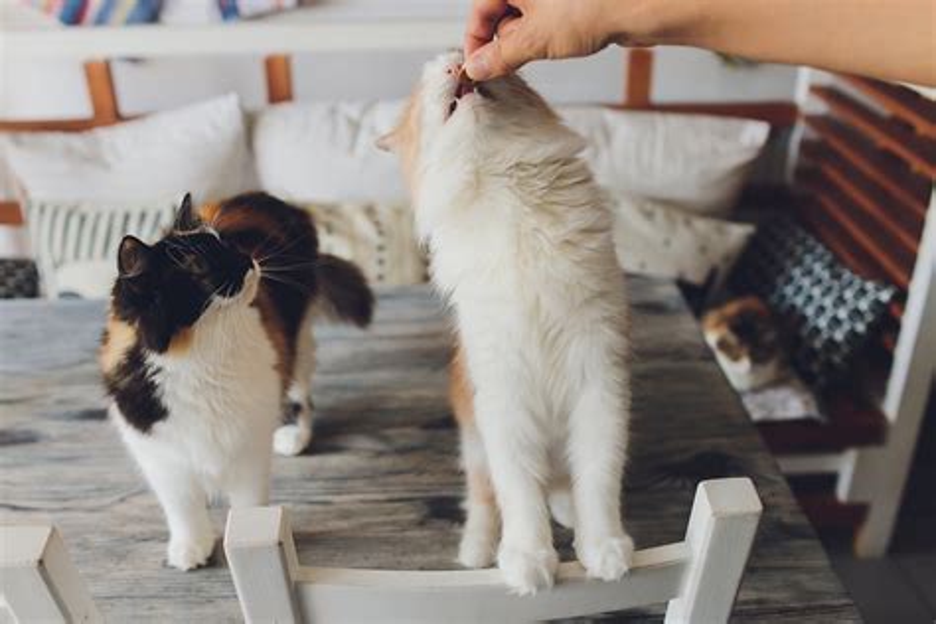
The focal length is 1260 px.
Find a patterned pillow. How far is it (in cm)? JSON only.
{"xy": [812, 299], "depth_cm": 228.5}
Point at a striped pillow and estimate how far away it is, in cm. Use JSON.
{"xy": [87, 241], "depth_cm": 230.5}
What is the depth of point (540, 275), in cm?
146.1
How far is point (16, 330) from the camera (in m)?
1.87
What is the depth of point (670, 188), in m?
2.46
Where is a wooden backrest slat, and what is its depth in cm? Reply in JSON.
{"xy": [873, 162], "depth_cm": 230.9}
